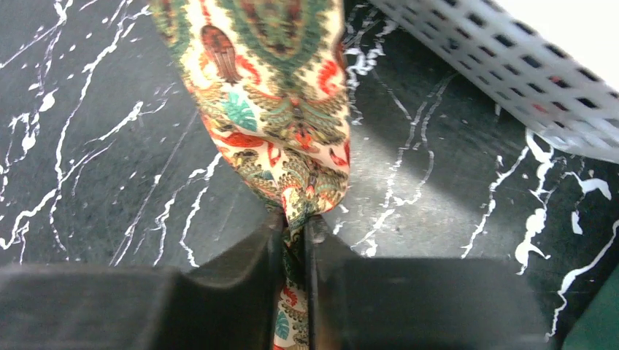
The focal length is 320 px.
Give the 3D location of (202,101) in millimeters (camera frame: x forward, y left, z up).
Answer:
(104, 35, 25)

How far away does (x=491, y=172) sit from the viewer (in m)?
0.155

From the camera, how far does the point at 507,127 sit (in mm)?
156

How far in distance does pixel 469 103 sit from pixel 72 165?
0.202m

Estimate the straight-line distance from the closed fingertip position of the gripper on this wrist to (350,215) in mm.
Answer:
28

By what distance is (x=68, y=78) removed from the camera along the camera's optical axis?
0.160 metres

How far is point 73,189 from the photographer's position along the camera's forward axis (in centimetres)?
15.7

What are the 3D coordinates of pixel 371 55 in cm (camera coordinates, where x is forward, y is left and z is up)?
(15.9, -3.1, 6.2)

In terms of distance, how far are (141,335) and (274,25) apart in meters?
0.073

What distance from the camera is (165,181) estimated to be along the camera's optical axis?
157 mm

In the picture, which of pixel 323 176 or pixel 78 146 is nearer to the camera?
pixel 323 176

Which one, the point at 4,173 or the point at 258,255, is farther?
the point at 4,173

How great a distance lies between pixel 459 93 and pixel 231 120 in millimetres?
115

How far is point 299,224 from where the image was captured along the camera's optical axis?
12.8 centimetres

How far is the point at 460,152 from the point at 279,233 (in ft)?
0.321

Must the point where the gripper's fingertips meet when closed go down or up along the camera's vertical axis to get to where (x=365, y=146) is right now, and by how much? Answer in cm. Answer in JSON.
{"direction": "up", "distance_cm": 3.3}

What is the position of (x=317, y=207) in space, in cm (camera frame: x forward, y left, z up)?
(12.8, -0.3, -1.2)

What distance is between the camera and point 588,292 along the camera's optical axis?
15.2 centimetres

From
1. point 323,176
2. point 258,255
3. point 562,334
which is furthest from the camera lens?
point 562,334

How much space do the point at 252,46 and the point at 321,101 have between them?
25 mm

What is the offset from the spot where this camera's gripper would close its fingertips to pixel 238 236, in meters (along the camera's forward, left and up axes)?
(0.006, 0.027, -0.011)

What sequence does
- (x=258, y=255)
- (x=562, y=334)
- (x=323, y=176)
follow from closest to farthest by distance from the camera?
(x=258, y=255) → (x=323, y=176) → (x=562, y=334)

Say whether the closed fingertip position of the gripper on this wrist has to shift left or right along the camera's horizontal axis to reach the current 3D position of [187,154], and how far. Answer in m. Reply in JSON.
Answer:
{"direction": "left", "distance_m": 0.053}

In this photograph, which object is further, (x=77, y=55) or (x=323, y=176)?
(x=77, y=55)

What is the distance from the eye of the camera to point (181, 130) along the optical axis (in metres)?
0.158

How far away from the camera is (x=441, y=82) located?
158 mm
